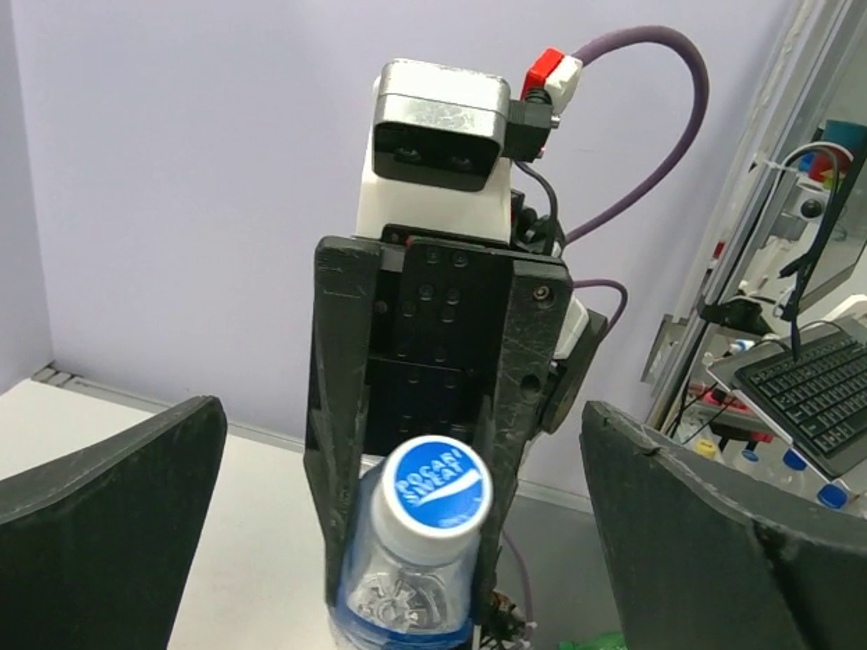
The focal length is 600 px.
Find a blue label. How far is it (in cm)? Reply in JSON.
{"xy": [439, 476], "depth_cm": 16.3}
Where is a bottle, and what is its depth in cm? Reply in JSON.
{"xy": [401, 604], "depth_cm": 17.6}
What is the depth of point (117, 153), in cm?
89.8
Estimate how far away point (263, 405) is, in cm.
106.7
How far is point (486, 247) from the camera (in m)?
0.234
